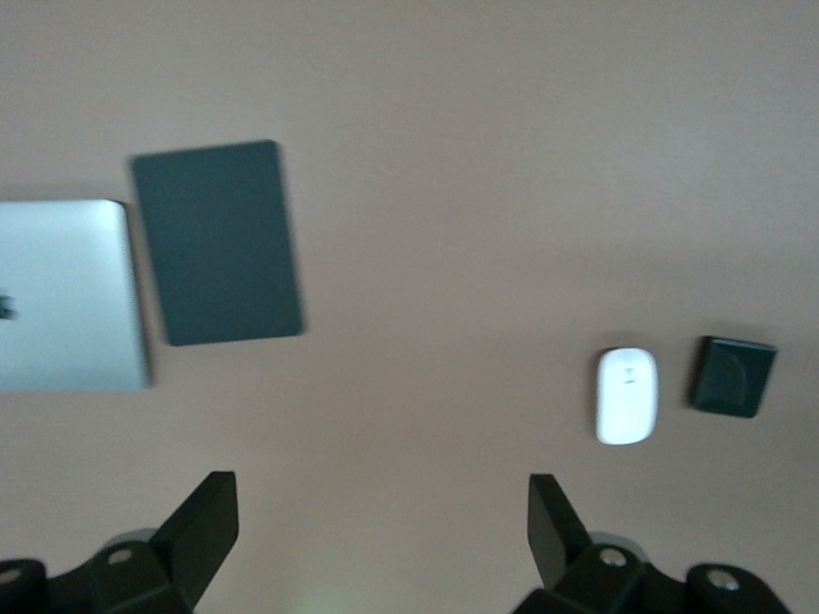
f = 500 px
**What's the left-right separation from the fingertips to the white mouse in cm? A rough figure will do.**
24 cm to the right

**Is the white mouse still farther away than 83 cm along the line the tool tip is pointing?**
No

